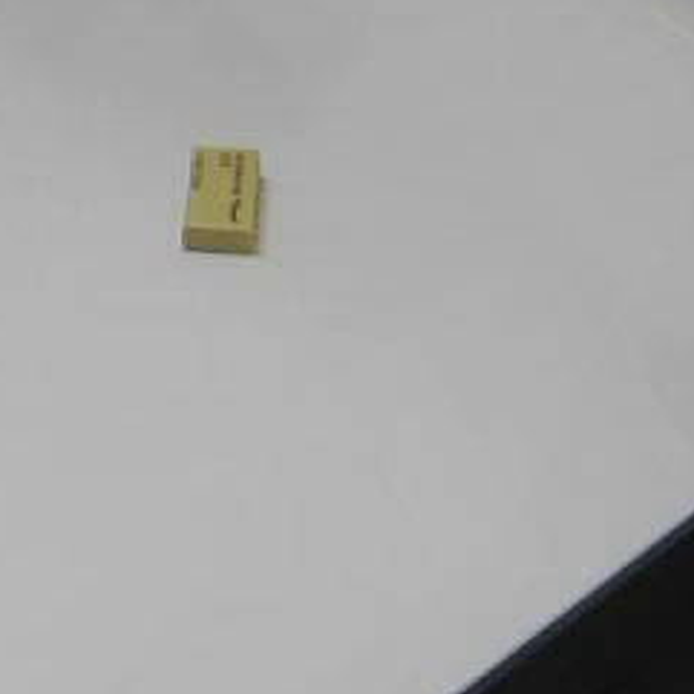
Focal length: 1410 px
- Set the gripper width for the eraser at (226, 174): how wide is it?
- Roughly 0.8 in.
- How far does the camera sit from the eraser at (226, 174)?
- Roughly 16.6 in.
